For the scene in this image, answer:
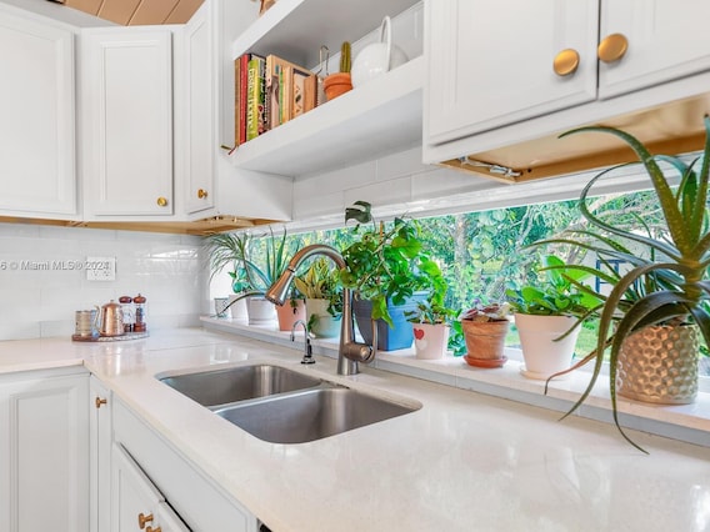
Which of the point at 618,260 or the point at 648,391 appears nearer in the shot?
the point at 648,391

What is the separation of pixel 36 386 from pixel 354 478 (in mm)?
1443

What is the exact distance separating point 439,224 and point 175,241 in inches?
66.1

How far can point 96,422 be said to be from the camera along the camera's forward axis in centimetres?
154

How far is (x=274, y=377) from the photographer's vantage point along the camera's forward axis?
5.10ft

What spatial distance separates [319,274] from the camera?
1753 millimetres

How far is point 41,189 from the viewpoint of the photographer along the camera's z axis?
1.87 metres

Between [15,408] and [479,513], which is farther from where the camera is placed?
[15,408]

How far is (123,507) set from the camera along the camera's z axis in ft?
4.12

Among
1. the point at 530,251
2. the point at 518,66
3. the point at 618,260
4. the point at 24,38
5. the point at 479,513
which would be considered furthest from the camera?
the point at 24,38

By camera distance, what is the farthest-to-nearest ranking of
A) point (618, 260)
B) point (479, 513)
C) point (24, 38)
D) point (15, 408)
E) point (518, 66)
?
1. point (24, 38)
2. point (15, 408)
3. point (618, 260)
4. point (518, 66)
5. point (479, 513)

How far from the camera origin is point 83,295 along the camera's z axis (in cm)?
225

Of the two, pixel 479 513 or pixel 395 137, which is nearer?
pixel 479 513

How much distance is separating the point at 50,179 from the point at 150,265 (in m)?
0.70

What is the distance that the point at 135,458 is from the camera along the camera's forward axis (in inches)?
46.6

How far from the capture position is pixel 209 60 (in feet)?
5.85

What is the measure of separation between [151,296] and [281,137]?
57.8 inches

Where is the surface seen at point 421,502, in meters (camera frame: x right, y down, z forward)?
(0.09, 0.33, 0.60)

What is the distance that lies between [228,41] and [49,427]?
1626 mm

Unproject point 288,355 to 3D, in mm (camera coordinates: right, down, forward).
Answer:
(-258, 343, 1671)

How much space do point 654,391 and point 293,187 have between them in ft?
4.99

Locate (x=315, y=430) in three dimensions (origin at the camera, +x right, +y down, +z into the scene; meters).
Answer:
(-0.11, 0.47, 1.25)

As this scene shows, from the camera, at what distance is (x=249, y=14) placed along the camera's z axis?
1.83 metres
